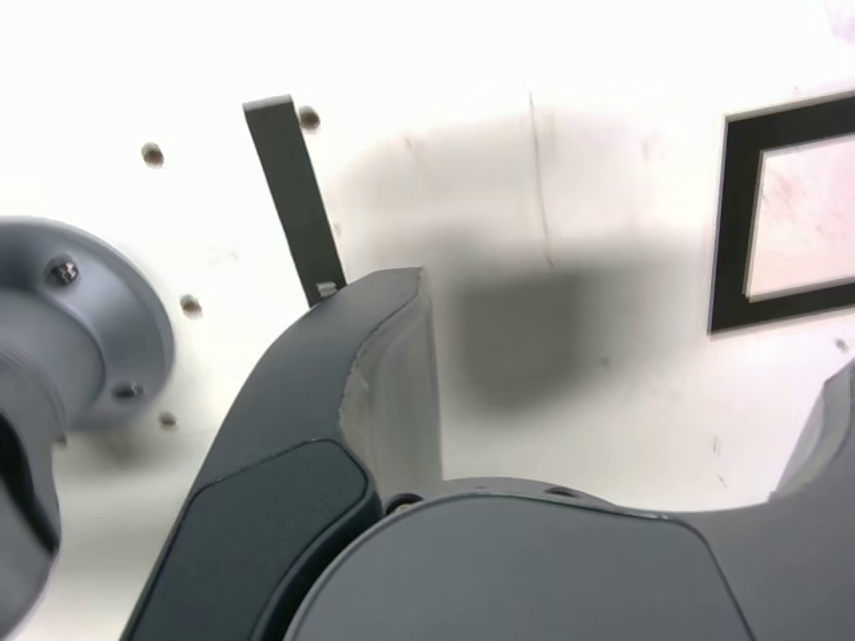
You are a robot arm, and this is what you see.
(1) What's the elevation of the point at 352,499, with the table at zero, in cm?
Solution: It's 17.1 cm up.
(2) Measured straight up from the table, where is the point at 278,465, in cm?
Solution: Its height is 16.4 cm.
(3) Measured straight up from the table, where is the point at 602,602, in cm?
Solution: It's 18.9 cm up.
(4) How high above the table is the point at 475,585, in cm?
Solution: Its height is 18.6 cm.
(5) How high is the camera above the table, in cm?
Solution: It's 21.9 cm up.
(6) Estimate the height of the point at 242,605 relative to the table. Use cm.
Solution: It's 18.3 cm up.
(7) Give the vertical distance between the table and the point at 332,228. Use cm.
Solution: It's 0.0 cm up.
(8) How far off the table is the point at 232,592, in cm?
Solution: Its height is 18.1 cm.
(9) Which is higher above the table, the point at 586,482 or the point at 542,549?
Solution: It's the point at 542,549.
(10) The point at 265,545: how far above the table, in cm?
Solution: Its height is 17.6 cm.
